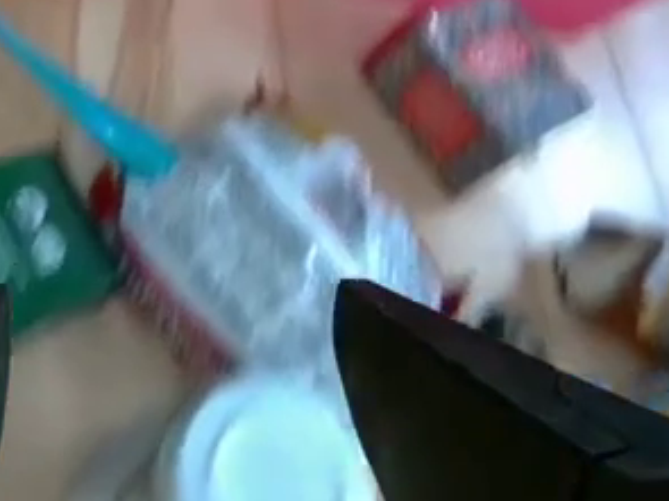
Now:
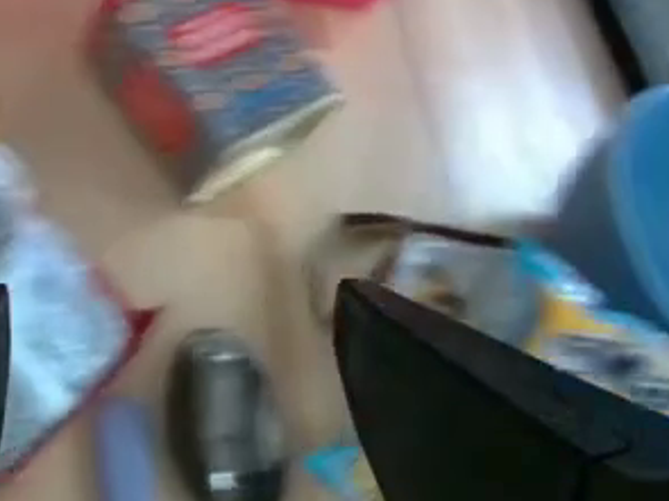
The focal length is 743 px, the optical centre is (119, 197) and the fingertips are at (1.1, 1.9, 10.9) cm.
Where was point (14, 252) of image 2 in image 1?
[367, 228]
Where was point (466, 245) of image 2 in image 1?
out of view
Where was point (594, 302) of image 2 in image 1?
out of view
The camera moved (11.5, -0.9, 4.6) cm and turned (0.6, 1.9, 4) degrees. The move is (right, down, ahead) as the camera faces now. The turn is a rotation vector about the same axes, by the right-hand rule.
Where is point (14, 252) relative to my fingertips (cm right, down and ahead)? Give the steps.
In image 1: (367, 228)
Lens distortion: small
Corrected for the turn = (367, 228) rotated by (-0.6, -1.9, -4) degrees = (342, 219)
Parallax in x = 342 − 14 = 328 px
Pixels from centre = 342 − 119 = 223 px
Depth = (focal length × move right − pixels from centre × move ahead) / parallax = (743 × 11.5 − 223 × 4.6) / 328 = (8544.5 − 1025.8) / 328 = 7518.7 / 328 = 22.9 cm
Right of the camera = (x − centre x) × depth / focal length = (14 − 119) × 22.9 / 743 = -3.2 cm
Down from the camera = (y − centre y) × depth / focal length = (252 − 197) × 22.9 / 743 = 1.7 cm
Offset = (right, down, depth) − fingertips = (-3.2, 1.7, 22.9) − (1.1, 1.9, 10.9) = (-4.3, -0.2, 12.0) cm
If I closed now, would that point be between the fingertips? no
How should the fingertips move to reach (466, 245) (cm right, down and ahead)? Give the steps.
In image 1: out of view, so can't triangulate
Depth ≈ 31.8 cm
Right of the camera = (x − centre x) × depth / focal length = (466 − 119) × 31.8 / 743 = 14.9 cm
Down from the camera = (y − centre y) × depth / focal length = (245 − 197) × 31.8 / 743 = 2.1 cm
Offset = (right, down, depth) − fingertips = (14.9, 2.1, 31.8) − (1.1, 1.9, 10.9) = (13.8, 0.2, 20.9) cm
If I closed now, would that point be between the fingertips? no
